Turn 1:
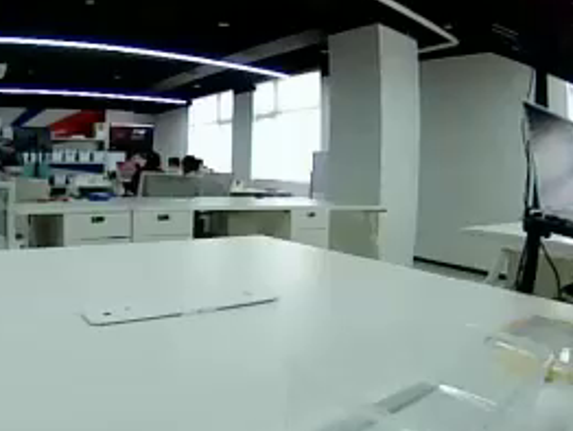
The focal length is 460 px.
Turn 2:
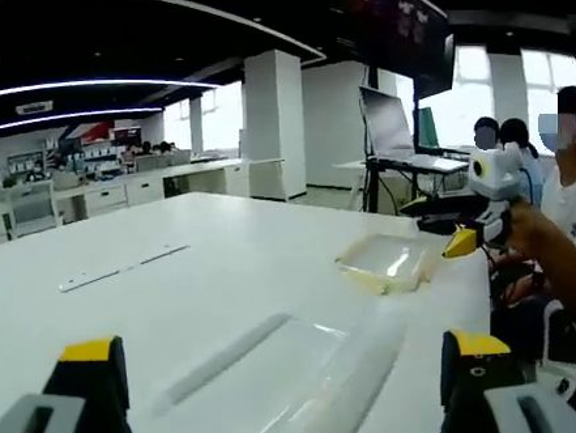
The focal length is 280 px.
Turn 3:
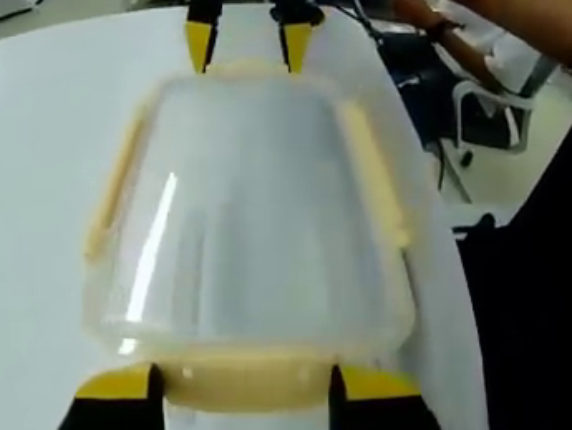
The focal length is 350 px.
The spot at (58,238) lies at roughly 0.290 metres from the camera.
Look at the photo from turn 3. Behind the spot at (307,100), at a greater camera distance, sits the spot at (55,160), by 0.109 metres.
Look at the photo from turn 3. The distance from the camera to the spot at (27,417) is 0.190 metres.
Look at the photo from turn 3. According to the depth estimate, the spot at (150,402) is 0.081 metres from the camera.
